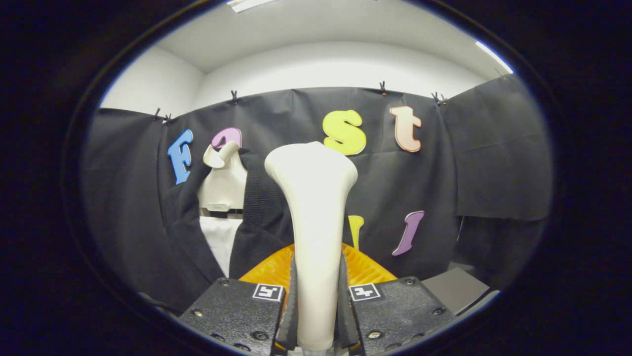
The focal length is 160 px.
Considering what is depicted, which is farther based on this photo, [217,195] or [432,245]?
[432,245]

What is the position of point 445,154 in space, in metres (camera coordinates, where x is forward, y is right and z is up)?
(0.690, 0.714, 0.167)

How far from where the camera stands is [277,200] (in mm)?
225

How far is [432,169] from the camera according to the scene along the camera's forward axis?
0.69 m

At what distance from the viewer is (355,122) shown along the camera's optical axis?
688 mm

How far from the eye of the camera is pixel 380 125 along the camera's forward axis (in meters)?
0.69

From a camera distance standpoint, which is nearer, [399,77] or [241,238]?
[241,238]

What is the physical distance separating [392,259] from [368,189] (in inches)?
19.33

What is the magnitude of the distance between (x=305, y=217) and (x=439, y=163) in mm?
899

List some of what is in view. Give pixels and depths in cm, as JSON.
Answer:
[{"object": "dark jacket", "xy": [256, 207], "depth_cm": 20.9}, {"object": "white shirt", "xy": [219, 237], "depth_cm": 20.8}, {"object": "pale mannequin bust", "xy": [225, 185], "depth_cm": 23.7}, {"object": "cream-white garment steamer", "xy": [314, 207], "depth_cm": 11.5}]

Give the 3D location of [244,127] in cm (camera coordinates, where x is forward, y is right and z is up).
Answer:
(69.1, -38.3, 30.2)

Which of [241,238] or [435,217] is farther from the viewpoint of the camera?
[435,217]

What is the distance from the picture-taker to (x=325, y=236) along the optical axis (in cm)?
10.7

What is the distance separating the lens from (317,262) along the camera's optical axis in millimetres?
96

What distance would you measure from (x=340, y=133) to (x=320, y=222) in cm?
64.3

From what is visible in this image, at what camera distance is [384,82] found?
684 millimetres

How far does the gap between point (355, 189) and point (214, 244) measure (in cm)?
59.2

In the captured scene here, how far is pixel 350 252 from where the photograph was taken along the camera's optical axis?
11.3cm
